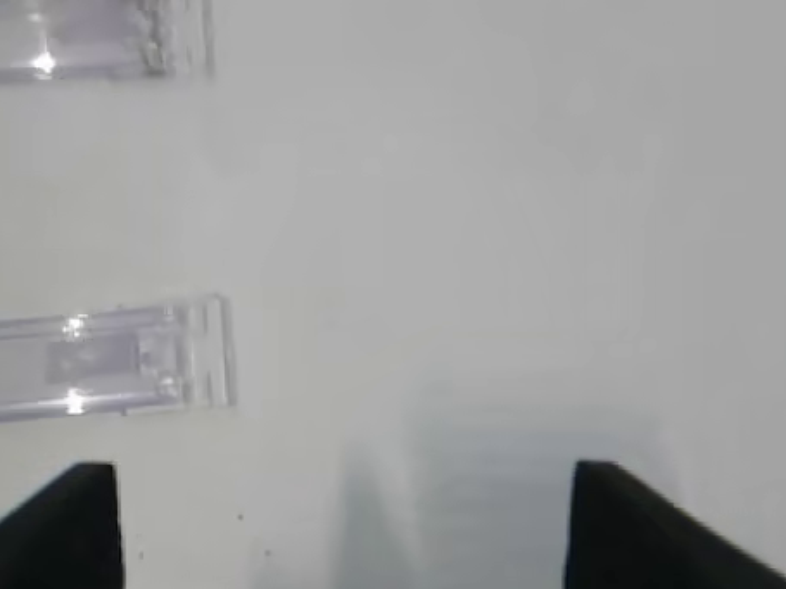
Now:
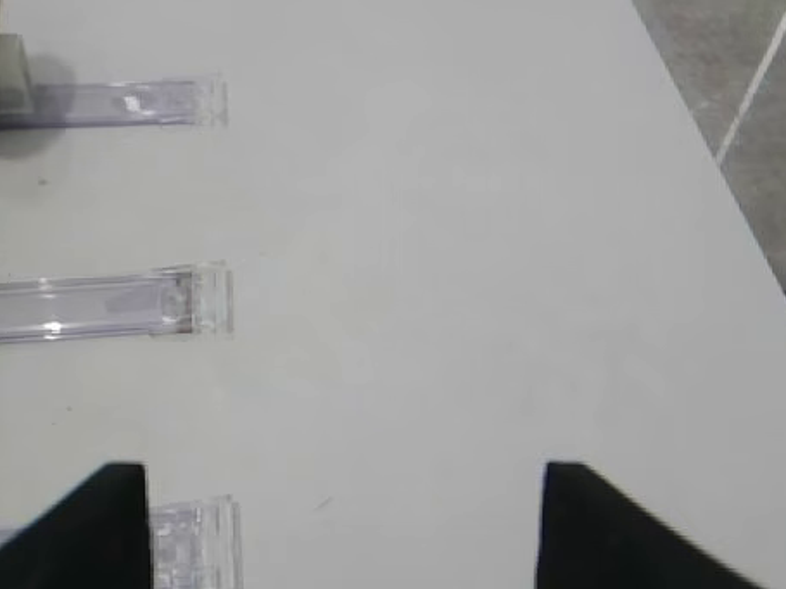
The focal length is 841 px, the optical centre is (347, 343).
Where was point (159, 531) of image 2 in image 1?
[140, 330]
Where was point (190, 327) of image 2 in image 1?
[160, 68]
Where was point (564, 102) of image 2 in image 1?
out of view
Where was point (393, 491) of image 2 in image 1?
[404, 285]
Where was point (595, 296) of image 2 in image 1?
[667, 28]
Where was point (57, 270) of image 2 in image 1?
out of view
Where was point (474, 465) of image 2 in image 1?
[499, 254]
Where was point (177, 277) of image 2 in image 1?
out of view
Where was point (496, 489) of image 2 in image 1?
[523, 283]
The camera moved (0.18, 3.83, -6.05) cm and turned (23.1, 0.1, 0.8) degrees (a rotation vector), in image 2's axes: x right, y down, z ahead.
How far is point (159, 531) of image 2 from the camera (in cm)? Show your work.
Match in image 1: (140, 330)
Lens distortion: small
Corrected for the turn = (140, 330) rotated by (-23.1, -0.1, -0.8) degrees = (124, 690)
Shift in y = 690 - 531 = 159 px
Pixels from centre = 690 - 343 = 347 px
Depth = (focal length * move down - pixels from centre * move ahead) / shift = (841 * 3.83 - 347 * (-6.05)) / 159 = (3221.03 - (-2099.35)) / 159 = 5320.38 / 159 = 33.5 cm
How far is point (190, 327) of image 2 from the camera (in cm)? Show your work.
Match in image 1: (160, 68)
Lens distortion: small
Corrected for the turn = (160, 68) rotated by (-23.1, -0.1, -0.8) degrees = (166, 419)
Shift in y = 419 - 327 = 92 px
Pixels from centre = 419 - 343 = 76 px
Depth = (focal length * move down - pixels from centre * move ahead) / shift = (841 * 3.83 - 76 * (-6.05)) / 92 = (3221.03 - (-459.8)) / 92 = 3680.83 / 92 = 40.0 cm
